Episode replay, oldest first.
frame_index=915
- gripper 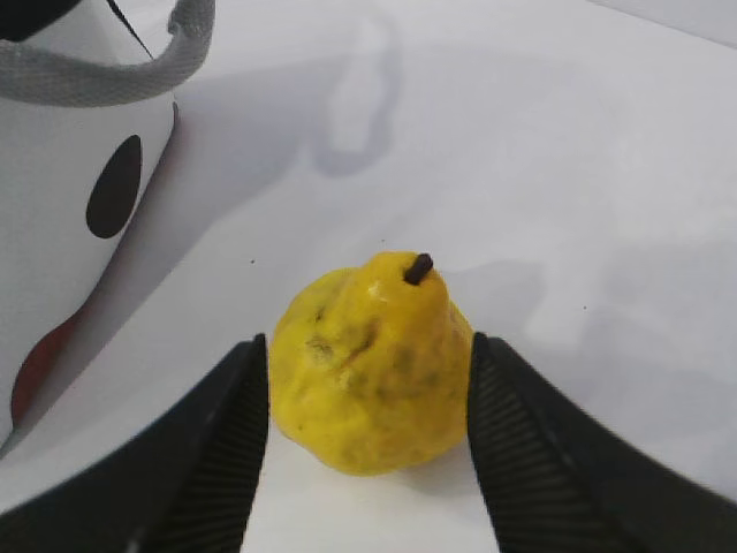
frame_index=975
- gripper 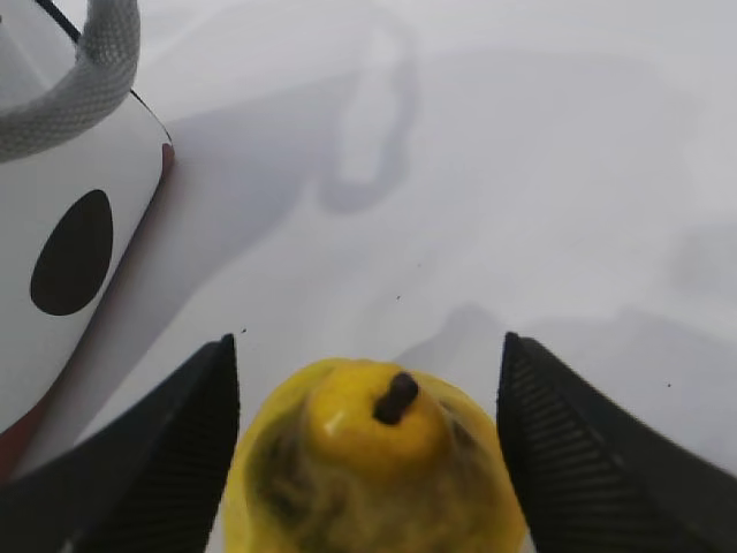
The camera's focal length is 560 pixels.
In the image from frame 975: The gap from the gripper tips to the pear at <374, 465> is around 3.1 cm.
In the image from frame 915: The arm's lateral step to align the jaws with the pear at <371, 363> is 0.2 cm to the right.
